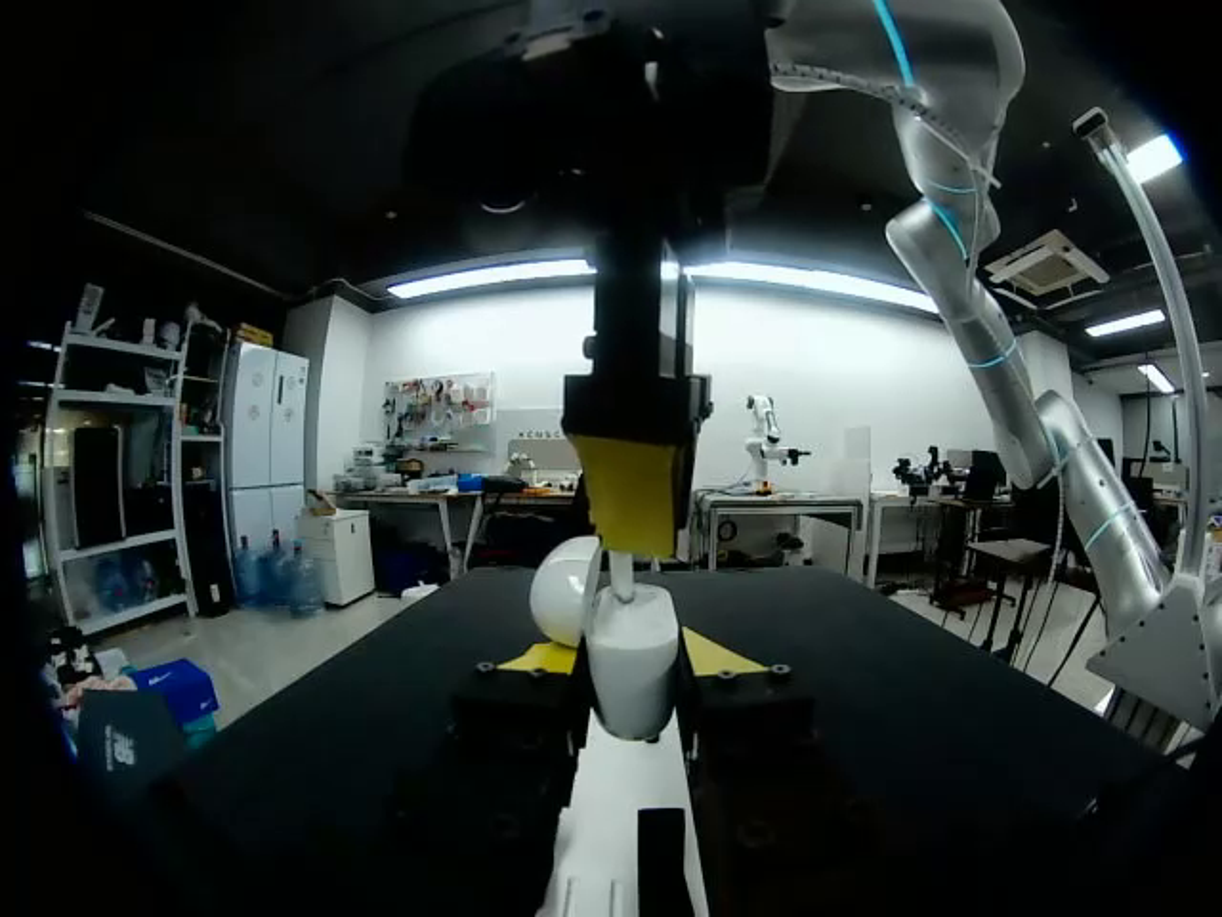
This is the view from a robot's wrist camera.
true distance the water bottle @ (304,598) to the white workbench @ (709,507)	264.8 centimetres
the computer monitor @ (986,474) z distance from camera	194.7 centimetres
